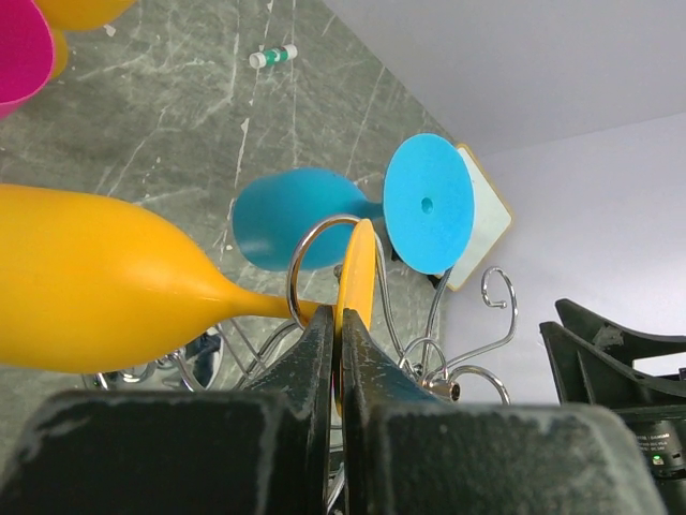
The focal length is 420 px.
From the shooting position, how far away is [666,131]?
0.806 m

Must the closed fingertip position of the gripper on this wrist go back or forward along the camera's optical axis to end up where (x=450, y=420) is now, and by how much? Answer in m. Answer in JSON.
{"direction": "back", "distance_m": 0.117}

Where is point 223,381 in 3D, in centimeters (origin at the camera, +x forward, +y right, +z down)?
(50.2, -14.2, 14.5)

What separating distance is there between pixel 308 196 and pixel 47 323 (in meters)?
0.174

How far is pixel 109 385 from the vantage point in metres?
0.387

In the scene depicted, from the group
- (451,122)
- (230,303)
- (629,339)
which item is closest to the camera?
(230,303)

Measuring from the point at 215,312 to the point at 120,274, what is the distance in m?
0.038

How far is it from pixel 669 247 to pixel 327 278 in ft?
2.066

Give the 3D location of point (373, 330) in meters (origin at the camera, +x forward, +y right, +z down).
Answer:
(0.734, 0.055, 0.123)

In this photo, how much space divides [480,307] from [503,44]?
21.03 inches

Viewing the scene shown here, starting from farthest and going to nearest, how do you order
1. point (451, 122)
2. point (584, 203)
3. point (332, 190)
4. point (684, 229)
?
point (451, 122) > point (584, 203) > point (684, 229) > point (332, 190)

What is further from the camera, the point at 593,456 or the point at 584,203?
the point at 584,203

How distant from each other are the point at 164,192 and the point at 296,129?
23.9 cm

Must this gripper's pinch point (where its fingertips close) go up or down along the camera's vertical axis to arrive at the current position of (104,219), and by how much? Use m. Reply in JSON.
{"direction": "up", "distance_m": 0.034}

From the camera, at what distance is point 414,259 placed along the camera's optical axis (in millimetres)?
218

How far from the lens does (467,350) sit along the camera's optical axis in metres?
0.943

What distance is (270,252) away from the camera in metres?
0.304

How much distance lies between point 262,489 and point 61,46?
48.7 cm

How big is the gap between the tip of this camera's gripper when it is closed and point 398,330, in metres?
0.665

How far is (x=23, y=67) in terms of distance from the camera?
25.8 cm

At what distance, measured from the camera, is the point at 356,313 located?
0.133 meters

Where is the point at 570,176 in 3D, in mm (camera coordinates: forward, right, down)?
(900, 495, -181)

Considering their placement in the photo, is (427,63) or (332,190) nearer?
(332,190)

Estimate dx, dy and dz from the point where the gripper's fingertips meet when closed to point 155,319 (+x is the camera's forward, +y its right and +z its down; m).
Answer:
(0.005, -0.070, 0.003)

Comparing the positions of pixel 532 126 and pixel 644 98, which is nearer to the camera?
pixel 644 98

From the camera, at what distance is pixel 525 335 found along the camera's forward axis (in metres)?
0.873

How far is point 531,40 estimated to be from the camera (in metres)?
0.700
